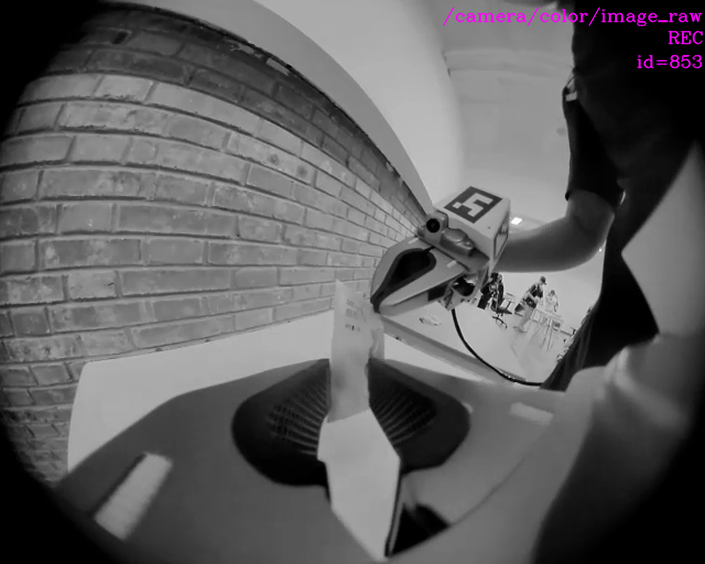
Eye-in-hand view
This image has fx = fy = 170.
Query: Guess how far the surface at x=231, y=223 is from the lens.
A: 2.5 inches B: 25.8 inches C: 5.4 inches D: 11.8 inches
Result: D
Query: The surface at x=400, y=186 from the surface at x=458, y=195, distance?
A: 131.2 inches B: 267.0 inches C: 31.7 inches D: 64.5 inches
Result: C
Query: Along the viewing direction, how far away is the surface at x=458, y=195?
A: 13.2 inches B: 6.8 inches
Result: B
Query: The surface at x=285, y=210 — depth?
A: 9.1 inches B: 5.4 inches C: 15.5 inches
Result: C
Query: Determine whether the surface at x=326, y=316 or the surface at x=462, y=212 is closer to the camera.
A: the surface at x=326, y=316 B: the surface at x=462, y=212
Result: B
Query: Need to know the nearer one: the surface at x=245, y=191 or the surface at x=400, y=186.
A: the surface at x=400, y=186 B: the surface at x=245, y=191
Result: B
